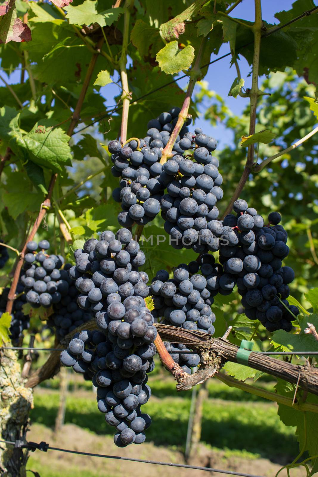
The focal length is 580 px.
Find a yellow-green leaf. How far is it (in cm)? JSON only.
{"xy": [175, 57], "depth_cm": 56.3}
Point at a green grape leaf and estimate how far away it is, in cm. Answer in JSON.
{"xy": [43, 146], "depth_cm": 63.9}
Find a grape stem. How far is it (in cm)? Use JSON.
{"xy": [51, 187], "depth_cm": 68.1}
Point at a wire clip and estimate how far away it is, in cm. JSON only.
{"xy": [31, 445], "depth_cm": 61.1}
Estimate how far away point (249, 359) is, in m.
0.464
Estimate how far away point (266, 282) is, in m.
0.516
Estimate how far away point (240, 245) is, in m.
0.521
